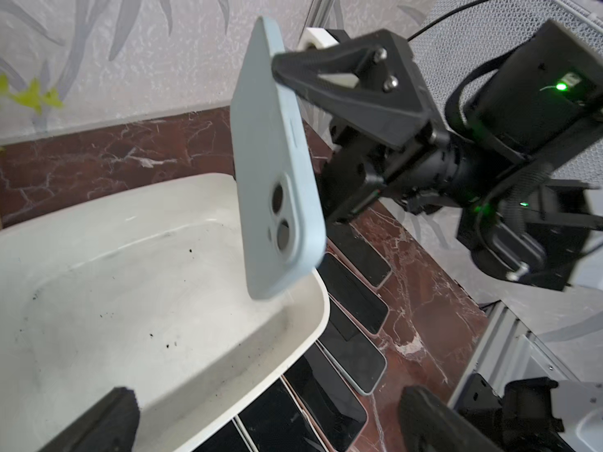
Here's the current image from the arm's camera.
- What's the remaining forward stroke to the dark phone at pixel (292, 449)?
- 13.1 cm
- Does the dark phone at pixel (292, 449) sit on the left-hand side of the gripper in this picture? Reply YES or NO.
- NO
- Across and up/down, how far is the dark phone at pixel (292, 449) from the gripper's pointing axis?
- 3.0 cm right, 27.0 cm down
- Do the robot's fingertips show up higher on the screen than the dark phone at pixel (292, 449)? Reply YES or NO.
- YES
